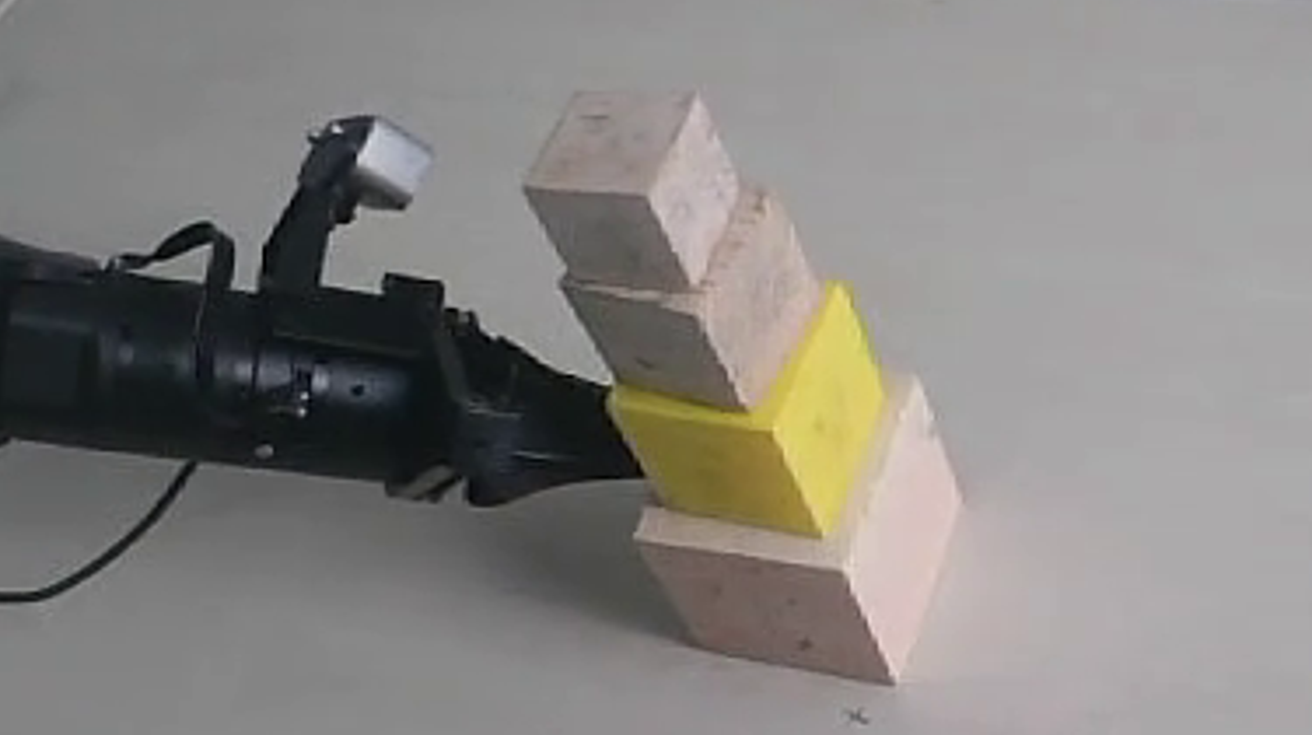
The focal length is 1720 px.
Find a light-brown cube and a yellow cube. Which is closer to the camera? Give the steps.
Light-brown cube: at (631, 183), depth ≈ 45.7 cm
Yellow cube: at (778, 463), depth ≈ 52.6 cm
Compare the depths: 45.7 < 52.6
Closer to the camera: light-brown cube
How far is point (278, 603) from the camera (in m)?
0.70
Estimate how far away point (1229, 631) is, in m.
0.59
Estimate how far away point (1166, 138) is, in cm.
73.4
